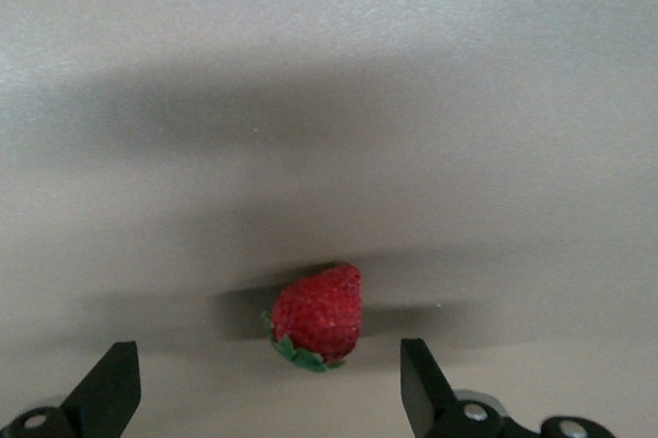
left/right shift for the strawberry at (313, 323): Right: 0.6 inches.
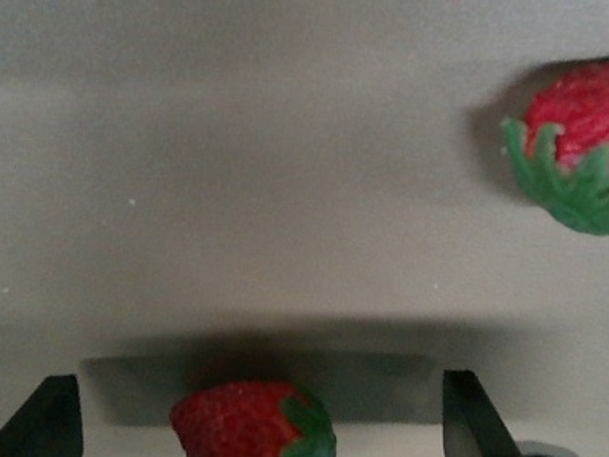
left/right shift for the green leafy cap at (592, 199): Right: 2.3 inches.
